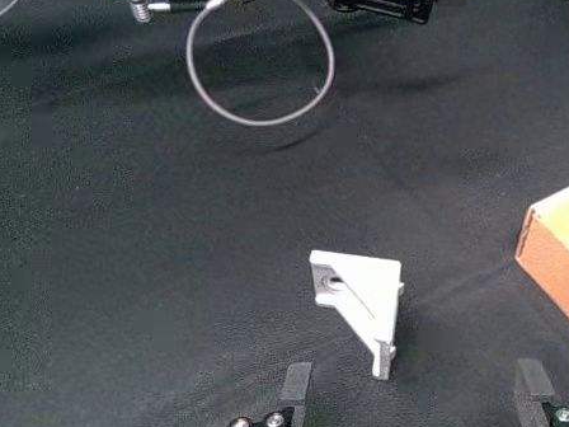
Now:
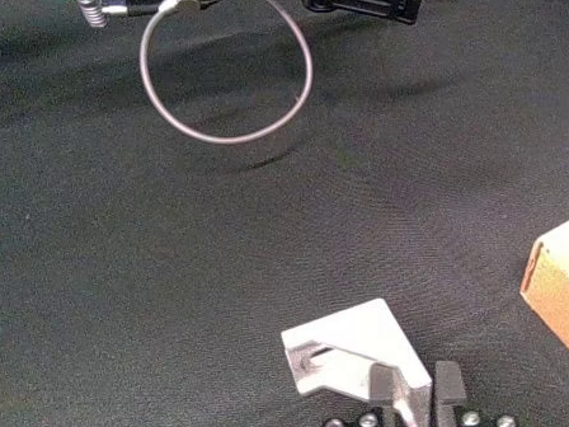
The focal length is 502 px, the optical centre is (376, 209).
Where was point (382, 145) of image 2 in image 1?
[393, 131]
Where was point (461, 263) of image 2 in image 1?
[463, 232]
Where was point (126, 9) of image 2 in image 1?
[169, 6]
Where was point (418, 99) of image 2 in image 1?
[425, 92]
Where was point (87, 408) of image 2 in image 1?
[140, 345]
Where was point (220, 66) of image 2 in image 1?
[245, 60]
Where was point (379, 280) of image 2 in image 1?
[391, 245]
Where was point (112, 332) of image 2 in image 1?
[159, 285]
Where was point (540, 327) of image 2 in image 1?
[531, 285]
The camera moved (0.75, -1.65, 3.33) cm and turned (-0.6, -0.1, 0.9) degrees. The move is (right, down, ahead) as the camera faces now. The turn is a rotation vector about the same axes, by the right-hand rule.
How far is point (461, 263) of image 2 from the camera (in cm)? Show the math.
Same point in image 1: (463, 232)
Lens distortion: small
Without the rotation = (463, 232) rotated by (0.6, 0.1, -0.9) degrees = (464, 225)
Parallax in y = 225 - 263 = -38 px
Pixels from centre = 225 - 209 = 16 px
Depth = (focal length * move down - pixels from centre * move ahead) / parallax = (502 * (-1.65) - 16 * 3.33) / (-38) = (-828.3 - 53.28) / (-38) = -881.58 / (-38) = 23.2 cm
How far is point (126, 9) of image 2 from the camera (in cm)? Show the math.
Same point in image 1: (169, 6)
Lens distortion: small
Without the rotation = (169, 6) rotated by (0.6, 0.1, -0.9) degrees = (166, 3)
Parallax in x = 166 - 126 = 40 px
Pixels from centre = 166 - 376 = -210 px
Depth = (focal length * move right - pixels from centre * move ahead) / parallax = (502 * 0.75 - (-210) * 3.33) / 40 = (376.5 - (-699.3)) / 40 = 1075.8 / 40 = 26.9 cm
